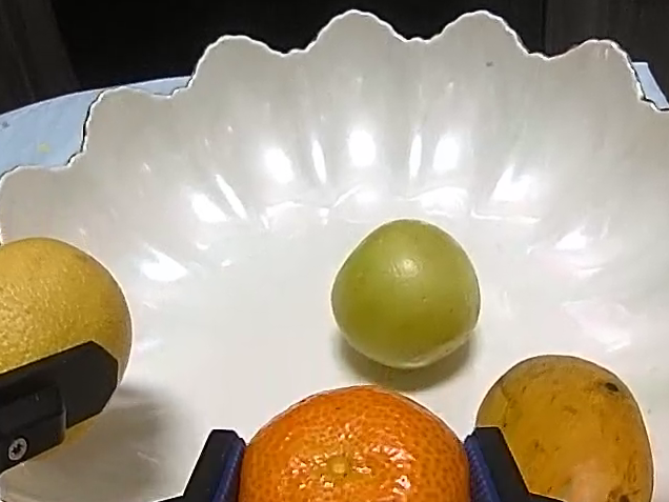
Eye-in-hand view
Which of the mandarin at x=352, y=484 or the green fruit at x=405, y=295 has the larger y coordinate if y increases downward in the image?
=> the mandarin
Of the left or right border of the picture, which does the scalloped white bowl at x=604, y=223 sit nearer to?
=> right
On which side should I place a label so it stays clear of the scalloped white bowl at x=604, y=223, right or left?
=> left
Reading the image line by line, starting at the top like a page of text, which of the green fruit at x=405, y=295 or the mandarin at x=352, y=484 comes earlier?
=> the green fruit
